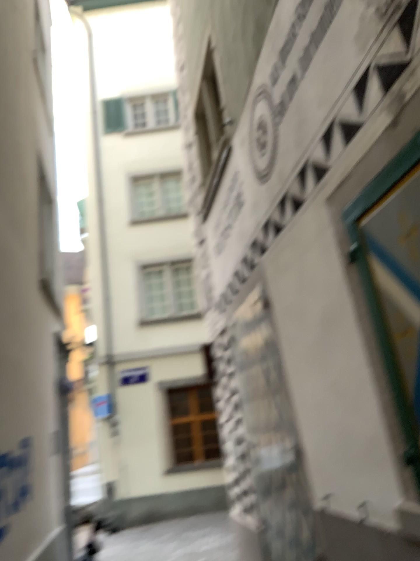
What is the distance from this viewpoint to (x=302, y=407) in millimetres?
3361

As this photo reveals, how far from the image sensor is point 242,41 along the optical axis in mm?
4012

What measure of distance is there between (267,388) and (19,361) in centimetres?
223

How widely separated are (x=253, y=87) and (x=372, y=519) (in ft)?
10.1

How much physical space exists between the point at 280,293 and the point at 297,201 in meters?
0.76

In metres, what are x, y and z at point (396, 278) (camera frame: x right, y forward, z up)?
(0.84, 2.15, 0.00)

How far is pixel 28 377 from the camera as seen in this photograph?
4520mm

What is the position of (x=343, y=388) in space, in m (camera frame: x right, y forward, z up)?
(0.77, 2.74, -0.63)

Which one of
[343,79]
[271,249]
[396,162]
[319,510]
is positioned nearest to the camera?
[396,162]

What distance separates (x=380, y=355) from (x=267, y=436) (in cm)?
210

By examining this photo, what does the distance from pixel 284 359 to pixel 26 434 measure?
7.94 ft

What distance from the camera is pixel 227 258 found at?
4.87 metres

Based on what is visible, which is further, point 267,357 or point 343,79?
point 267,357

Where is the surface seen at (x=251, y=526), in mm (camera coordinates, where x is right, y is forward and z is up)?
(404, 4703, -2444)

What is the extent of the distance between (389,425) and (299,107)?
6.26 feet

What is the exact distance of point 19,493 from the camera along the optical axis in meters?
3.81

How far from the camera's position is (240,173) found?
4316 mm

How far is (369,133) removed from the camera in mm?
2244

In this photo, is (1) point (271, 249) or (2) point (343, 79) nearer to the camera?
(2) point (343, 79)

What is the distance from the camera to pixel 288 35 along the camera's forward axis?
298cm

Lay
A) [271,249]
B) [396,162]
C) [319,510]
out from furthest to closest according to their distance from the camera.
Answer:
[271,249], [319,510], [396,162]

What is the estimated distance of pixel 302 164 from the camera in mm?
2990
